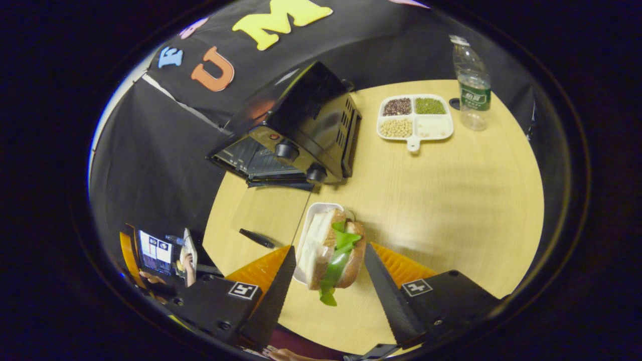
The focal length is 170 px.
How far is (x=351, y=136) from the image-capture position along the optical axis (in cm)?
31.8

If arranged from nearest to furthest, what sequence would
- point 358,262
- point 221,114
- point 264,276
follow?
1. point 264,276
2. point 358,262
3. point 221,114

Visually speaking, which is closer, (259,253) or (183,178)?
(259,253)

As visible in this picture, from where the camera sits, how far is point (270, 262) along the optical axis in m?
0.104

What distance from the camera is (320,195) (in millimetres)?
330

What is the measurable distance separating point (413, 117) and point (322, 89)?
19.3 centimetres

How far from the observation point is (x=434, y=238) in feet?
0.595

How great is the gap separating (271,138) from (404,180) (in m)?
0.223

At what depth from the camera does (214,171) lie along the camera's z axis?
3.414 feet

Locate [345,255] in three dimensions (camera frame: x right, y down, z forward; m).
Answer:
(0.021, 0.075, 0.136)

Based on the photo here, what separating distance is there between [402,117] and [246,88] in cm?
67.2

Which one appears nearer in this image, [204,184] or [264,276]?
[264,276]

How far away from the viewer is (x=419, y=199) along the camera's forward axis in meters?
0.227

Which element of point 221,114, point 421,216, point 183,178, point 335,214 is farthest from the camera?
point 183,178

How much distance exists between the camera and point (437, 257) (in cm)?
16.2

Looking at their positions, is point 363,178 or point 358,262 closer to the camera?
point 358,262

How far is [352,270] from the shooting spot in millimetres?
132

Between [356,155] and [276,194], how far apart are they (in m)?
0.236

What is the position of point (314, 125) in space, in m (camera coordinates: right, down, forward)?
(-0.013, -0.100, 0.229)

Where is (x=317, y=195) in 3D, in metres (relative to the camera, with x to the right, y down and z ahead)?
(-0.011, 0.027, 0.334)

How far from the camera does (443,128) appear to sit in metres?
0.233

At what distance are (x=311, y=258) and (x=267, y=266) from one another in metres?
0.057

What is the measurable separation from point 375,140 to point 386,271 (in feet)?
0.964
